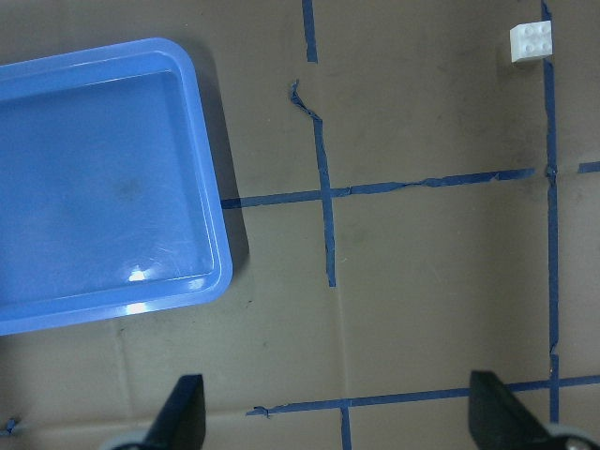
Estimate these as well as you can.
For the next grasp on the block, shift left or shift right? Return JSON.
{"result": "right"}
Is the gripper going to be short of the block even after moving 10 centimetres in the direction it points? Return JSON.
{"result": true}
